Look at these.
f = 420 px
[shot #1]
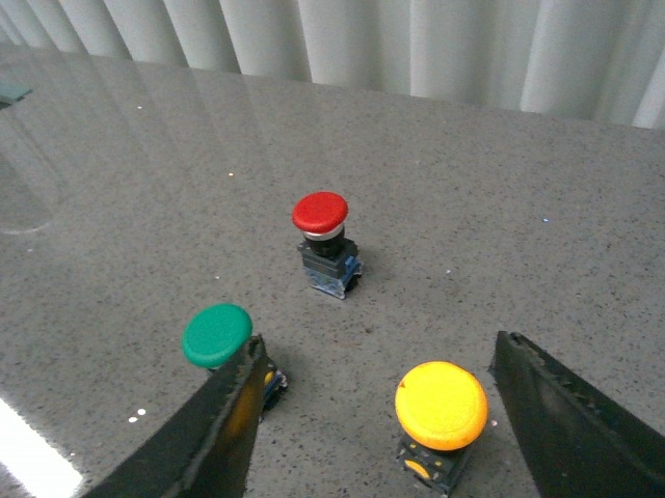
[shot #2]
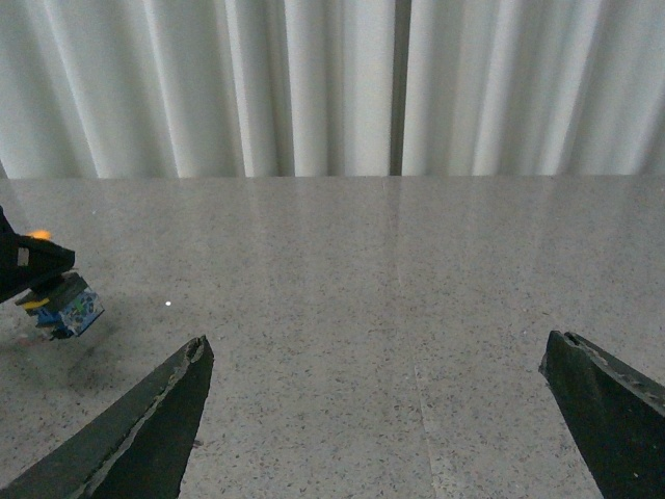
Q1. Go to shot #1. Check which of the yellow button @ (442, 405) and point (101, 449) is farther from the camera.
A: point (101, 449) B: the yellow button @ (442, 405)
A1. A

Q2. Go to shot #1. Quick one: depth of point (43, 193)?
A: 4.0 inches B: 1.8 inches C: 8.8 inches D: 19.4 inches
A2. D

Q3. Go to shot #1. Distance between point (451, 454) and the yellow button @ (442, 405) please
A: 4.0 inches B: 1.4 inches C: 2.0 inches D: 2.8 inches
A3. B

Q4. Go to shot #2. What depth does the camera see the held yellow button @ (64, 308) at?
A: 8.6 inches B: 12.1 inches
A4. B

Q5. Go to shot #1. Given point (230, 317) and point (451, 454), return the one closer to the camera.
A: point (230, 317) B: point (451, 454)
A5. B

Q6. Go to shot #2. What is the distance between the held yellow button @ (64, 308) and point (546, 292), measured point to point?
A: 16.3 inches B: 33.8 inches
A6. A

